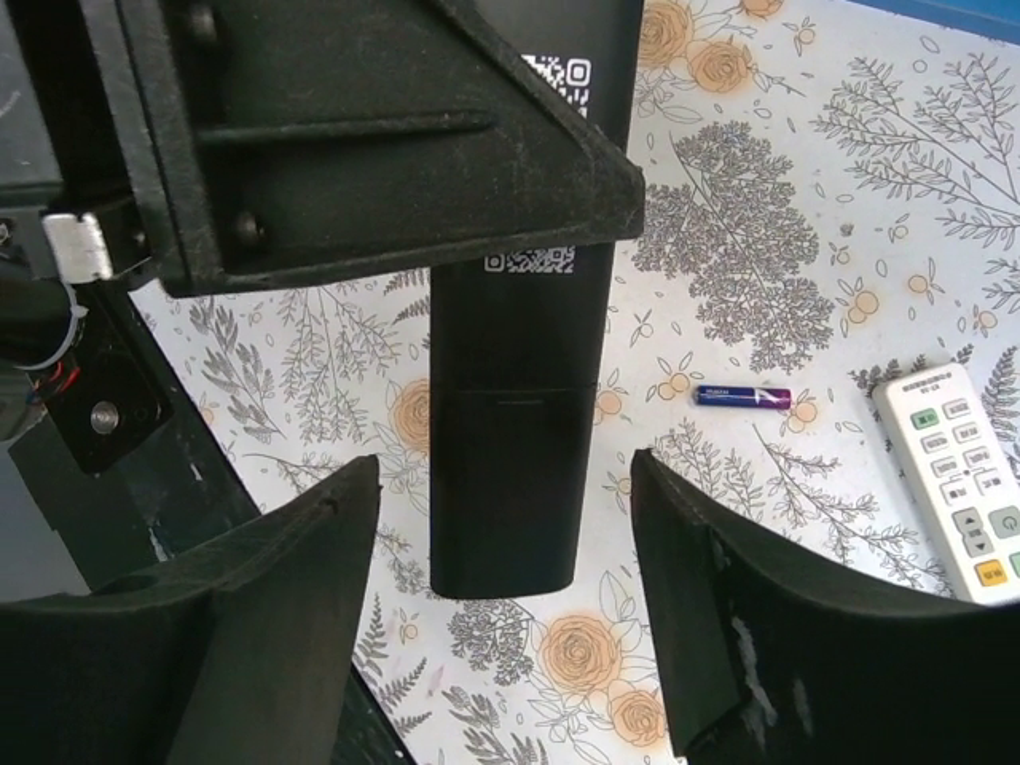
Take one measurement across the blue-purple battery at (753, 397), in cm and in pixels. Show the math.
True span ≈ 4.4 cm
Endpoints: (695, 394), (790, 399)
Span in pixels = √((790 − 695)² + (399 − 394)²) = 95 px
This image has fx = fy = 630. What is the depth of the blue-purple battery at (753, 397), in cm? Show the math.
Depth = focal length × true span ÷ span in pixels = 630 × 4.4 ÷ 95 = 29.2 cm
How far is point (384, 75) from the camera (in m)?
0.10
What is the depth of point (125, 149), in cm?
8.7
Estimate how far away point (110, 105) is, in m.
0.09
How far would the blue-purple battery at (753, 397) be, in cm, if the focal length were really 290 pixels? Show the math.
Depth = focal length × true span ÷ span in pixels = 290 × 4.4 ÷ 95 = 13.4 cm
